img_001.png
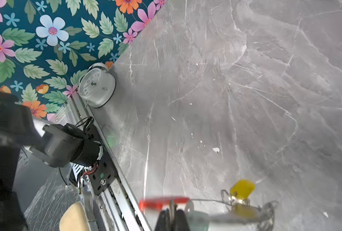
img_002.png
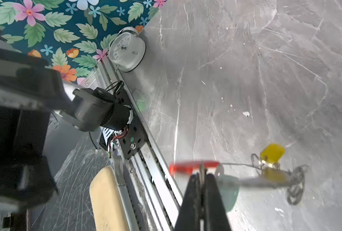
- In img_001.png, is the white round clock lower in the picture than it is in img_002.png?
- Yes
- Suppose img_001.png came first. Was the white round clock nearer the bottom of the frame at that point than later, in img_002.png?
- Yes
